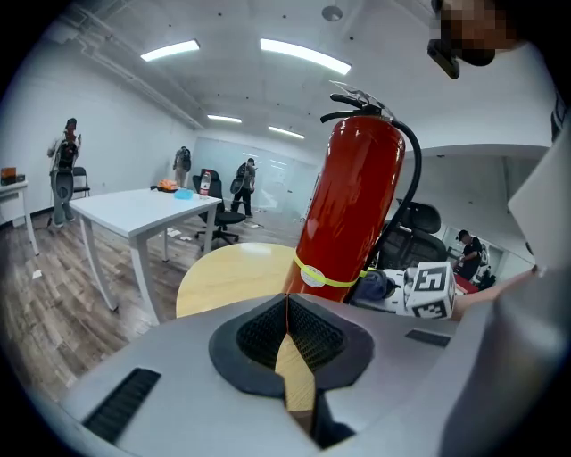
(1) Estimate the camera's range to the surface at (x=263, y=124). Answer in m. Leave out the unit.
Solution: 4.66
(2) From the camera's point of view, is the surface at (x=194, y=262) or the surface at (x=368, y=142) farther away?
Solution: surface at (x=194, y=262)
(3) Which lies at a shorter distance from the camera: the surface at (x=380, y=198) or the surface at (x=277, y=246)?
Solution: surface at (x=380, y=198)
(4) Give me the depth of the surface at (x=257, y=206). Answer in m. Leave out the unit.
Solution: 5.54
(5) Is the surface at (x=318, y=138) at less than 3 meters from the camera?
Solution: no
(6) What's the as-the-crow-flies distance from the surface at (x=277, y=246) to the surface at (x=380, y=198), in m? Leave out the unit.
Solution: 0.55
